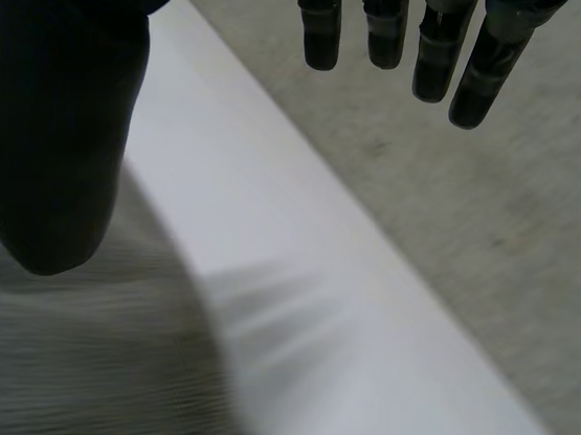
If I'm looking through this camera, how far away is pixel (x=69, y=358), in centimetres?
18.9 cm

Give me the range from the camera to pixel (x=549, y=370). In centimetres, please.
47.7 cm

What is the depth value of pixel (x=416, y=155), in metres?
0.551 m

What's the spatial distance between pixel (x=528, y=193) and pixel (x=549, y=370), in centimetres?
21.2 cm

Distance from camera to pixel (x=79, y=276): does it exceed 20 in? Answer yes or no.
No

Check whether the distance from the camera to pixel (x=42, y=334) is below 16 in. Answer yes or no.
Yes

